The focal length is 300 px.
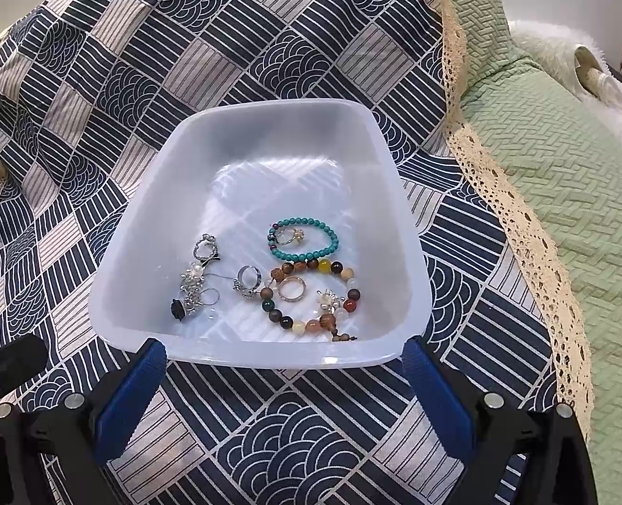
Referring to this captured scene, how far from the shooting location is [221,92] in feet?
0.989

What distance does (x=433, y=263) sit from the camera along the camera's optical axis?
0.736 feet

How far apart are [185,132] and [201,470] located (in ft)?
1.028

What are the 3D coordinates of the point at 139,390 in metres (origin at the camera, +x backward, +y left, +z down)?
(-0.076, 0.054, 0.045)

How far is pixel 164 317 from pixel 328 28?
335 millimetres

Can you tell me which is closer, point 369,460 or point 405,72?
point 369,460

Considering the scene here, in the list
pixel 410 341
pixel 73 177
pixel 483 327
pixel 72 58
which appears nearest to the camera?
pixel 410 341

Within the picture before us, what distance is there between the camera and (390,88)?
0.310 m

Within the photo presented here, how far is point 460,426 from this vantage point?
6.2 cm

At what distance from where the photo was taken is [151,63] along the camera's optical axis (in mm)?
262

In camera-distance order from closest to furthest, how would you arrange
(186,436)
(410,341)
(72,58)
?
(410,341) < (186,436) < (72,58)

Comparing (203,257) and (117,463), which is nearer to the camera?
(117,463)

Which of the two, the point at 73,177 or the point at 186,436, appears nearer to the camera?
the point at 186,436

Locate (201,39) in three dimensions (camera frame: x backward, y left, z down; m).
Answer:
(-0.257, 0.118, -0.246)

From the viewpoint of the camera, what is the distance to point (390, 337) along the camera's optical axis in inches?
5.43

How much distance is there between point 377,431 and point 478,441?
0.126 metres

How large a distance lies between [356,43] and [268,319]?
310 millimetres

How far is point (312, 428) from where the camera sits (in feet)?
0.545

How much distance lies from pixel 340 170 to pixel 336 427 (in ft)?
0.854

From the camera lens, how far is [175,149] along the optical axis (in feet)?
0.854

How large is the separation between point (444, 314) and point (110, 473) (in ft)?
0.921

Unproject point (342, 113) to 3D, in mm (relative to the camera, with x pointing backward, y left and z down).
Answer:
(-300, -38, -153)

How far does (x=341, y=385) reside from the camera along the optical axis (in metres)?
0.186
